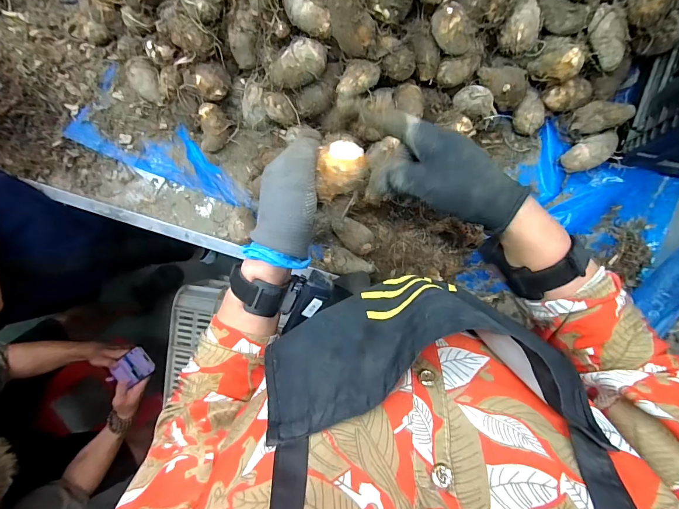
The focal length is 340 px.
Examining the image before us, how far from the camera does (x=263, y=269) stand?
319 mm

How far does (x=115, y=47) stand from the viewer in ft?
1.704

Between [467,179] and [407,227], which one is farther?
[407,227]

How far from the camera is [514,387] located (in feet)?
0.740

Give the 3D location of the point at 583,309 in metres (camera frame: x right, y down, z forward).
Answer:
(0.203, 0.045, 0.272)

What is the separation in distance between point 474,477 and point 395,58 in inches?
15.93

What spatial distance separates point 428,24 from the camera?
37.7 cm

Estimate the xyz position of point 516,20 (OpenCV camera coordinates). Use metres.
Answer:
(0.211, -0.279, 0.392)

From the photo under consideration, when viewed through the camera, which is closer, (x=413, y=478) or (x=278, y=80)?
(x=413, y=478)

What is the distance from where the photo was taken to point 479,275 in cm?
48.1

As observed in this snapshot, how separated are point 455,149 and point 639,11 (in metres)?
0.310

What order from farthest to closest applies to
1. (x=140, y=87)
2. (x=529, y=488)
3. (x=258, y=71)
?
(x=140, y=87), (x=258, y=71), (x=529, y=488)

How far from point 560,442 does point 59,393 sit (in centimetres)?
195.8

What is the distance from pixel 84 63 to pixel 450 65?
0.552m

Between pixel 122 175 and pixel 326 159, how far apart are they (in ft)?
1.416

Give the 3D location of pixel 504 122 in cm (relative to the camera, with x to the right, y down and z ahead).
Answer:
(23.5, -18.7, 46.8)

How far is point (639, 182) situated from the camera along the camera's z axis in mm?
445

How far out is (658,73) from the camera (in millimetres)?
400

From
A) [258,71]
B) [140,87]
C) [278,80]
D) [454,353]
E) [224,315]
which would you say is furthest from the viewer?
[140,87]

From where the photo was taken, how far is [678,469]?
196 millimetres

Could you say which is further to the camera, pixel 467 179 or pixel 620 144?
pixel 620 144

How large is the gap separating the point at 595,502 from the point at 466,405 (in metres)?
0.074

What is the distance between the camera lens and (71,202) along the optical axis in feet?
1.784
